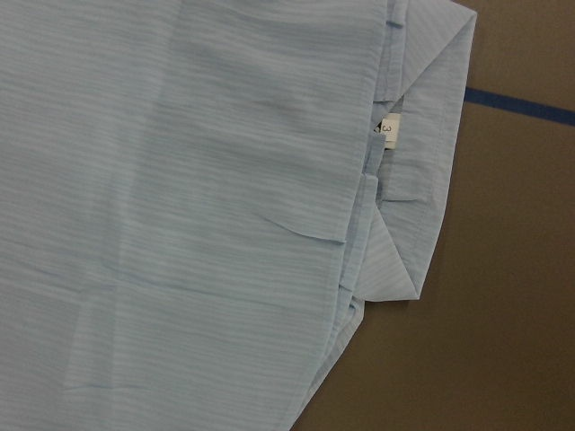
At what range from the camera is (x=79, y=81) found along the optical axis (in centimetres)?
30.2

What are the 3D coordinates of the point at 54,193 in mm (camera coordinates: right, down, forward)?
(-170, -15, 301)

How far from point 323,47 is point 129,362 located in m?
0.263

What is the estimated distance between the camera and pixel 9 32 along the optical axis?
306 mm

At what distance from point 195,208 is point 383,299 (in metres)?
0.146

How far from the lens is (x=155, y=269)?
295 millimetres

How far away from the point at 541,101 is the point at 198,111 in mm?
239

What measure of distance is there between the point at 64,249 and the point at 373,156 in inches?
9.09

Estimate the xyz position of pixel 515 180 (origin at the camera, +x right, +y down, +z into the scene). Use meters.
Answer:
(0.156, -0.024, 0.286)

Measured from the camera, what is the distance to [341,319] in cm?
28.8

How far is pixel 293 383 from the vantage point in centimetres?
28.8

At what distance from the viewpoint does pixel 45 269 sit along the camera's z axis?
29.9 centimetres

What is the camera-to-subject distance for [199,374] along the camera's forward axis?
29.2 centimetres

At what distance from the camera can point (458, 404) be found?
0.286 m

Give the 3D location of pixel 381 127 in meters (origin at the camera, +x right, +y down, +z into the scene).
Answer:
(0.065, -0.062, 0.293)

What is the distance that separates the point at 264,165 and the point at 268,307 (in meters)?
0.100

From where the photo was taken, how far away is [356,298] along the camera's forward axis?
0.948 feet
